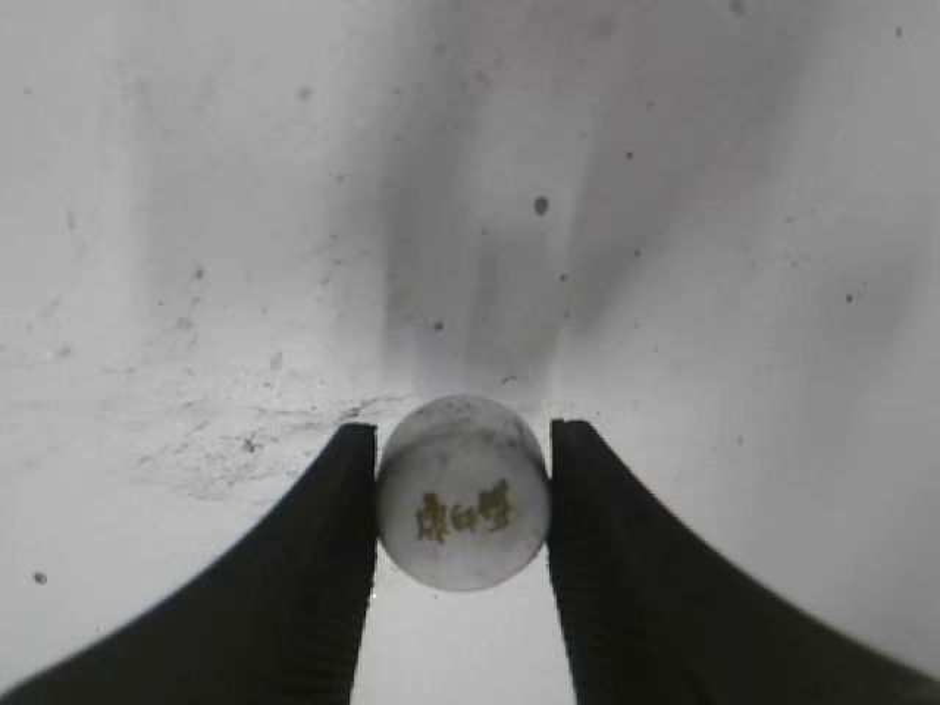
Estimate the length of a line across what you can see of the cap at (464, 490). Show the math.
Physical span ≈ 3.1 cm
Opposite edges: (464, 395), (464, 591)
Span in the image = 591 - 395 = 196 px
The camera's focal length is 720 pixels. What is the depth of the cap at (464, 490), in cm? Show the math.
Distance from the camera = focal length * physical span / span in the image = 720 * 3.1 / 196 = 11.4 cm
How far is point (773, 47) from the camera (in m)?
0.12
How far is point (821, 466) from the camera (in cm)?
14.9
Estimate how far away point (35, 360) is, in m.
0.14
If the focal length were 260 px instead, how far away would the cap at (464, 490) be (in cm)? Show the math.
Distance from the camera = focal length * physical span / span in the image = 260 * 3.1 / 196 = 4.1 cm
